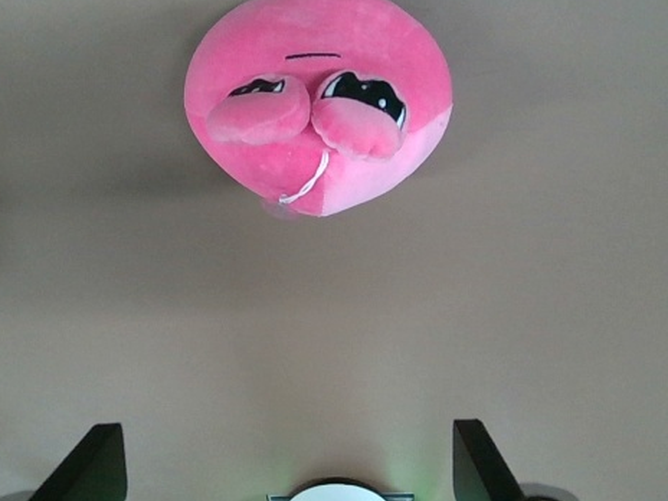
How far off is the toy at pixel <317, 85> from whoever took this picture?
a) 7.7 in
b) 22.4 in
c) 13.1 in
c
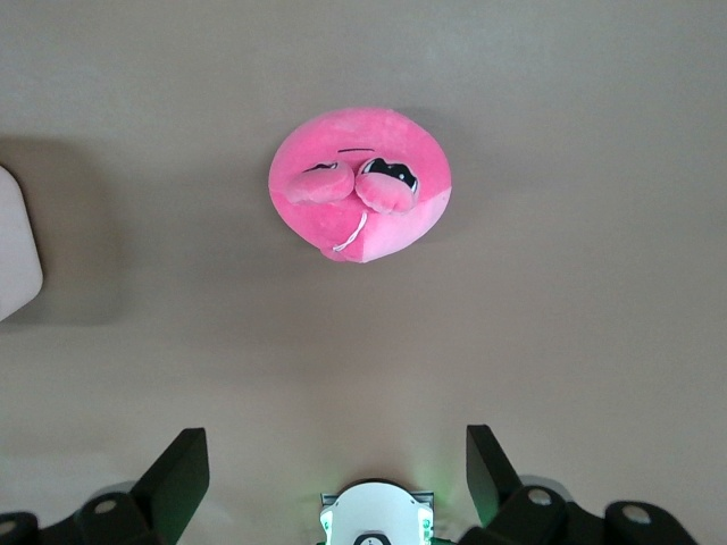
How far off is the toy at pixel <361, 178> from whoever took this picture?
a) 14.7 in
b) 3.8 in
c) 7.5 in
a
